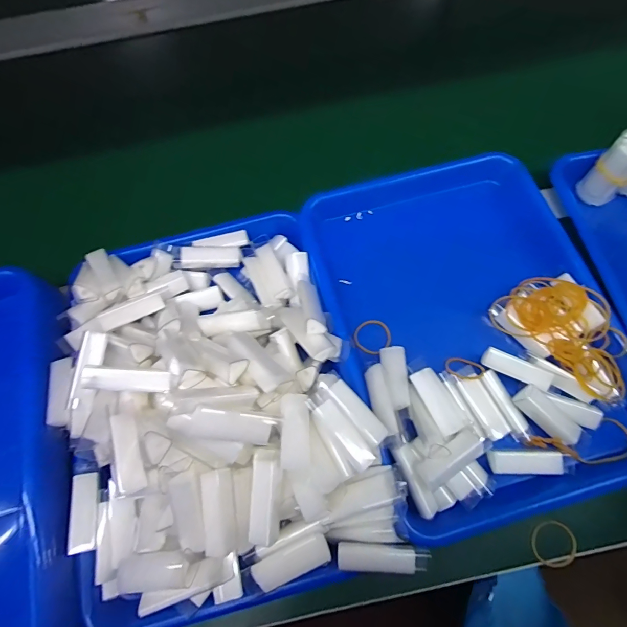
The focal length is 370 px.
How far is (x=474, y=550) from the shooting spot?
0.982 feet

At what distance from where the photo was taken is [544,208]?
0.37 m

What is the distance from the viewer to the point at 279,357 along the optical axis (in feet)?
1.02

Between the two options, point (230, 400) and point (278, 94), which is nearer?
point (230, 400)

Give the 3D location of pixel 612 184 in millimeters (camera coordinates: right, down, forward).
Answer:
(297, -128, 368)

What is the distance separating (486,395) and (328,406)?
150 mm

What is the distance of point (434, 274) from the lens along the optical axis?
1.317ft

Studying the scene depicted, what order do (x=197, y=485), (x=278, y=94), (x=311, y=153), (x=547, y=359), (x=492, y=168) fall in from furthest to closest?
(x=311, y=153) > (x=278, y=94) > (x=492, y=168) > (x=547, y=359) > (x=197, y=485)

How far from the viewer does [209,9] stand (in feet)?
1.96

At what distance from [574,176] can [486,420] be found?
0.29 metres

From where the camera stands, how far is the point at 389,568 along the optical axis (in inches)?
10.54

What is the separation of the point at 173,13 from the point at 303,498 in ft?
2.32

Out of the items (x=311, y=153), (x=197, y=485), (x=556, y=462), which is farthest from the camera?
(x=311, y=153)

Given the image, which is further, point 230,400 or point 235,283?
point 235,283

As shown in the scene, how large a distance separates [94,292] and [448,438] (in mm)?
336

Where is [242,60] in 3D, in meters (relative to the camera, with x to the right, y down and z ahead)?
(-0.108, -0.384, 0.562)

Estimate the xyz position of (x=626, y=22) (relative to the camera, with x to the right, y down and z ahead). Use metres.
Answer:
(0.577, -0.537, 0.682)

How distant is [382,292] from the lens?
0.39 m

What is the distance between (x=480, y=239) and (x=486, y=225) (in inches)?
0.63

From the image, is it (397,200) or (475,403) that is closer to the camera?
(475,403)

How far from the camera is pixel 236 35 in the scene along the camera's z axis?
1.766ft

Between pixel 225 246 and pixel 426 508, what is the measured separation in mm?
302

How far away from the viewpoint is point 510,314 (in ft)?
1.13
